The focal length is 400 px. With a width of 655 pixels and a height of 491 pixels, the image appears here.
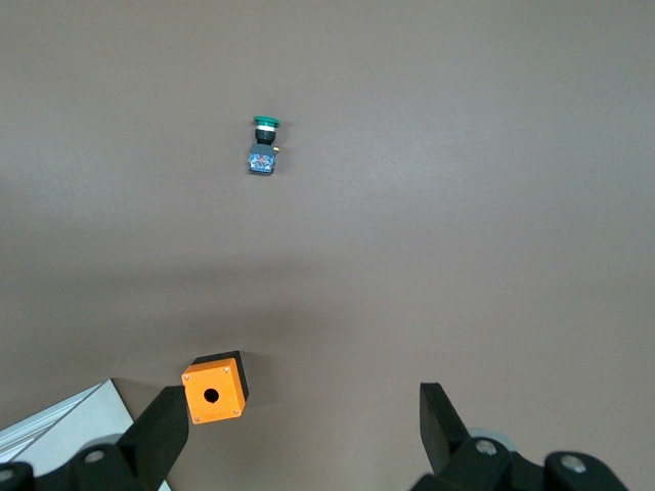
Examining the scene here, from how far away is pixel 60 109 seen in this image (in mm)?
585

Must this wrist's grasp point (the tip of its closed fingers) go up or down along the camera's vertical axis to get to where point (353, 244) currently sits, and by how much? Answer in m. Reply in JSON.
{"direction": "up", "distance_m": 0.063}

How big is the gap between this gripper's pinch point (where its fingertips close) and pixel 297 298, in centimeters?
45.7

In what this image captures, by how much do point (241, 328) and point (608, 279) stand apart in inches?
22.94

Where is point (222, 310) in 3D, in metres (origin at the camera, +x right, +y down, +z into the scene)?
(-0.168, 0.099, 0.621)

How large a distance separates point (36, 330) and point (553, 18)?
91.8 cm

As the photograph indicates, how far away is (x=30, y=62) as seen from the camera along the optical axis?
1.893 ft

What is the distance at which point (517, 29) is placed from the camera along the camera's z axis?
57.3cm

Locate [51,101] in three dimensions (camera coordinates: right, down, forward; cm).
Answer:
(-41.4, -21.7, 58.3)

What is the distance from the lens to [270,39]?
57.4cm

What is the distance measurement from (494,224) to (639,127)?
0.842 feet

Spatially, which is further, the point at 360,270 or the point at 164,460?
the point at 360,270

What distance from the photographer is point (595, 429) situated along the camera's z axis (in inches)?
25.39

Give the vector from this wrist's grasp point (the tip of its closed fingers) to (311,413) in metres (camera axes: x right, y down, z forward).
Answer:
(-0.019, 0.211, 0.478)

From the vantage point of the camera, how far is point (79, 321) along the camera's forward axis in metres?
0.620

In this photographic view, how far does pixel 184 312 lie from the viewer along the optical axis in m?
0.620

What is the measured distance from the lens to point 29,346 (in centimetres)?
62.3

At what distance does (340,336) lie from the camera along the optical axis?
62.6 centimetres

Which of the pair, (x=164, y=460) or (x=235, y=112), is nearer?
(x=164, y=460)

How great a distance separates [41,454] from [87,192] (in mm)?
356

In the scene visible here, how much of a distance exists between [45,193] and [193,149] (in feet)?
0.783

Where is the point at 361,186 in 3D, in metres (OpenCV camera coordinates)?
(0.048, -0.091, 0.600)

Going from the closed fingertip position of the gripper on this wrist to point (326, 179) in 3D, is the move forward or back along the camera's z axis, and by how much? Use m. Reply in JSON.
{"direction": "forward", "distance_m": 0.435}

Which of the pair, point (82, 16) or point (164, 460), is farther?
point (82, 16)

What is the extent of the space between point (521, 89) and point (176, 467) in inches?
31.87
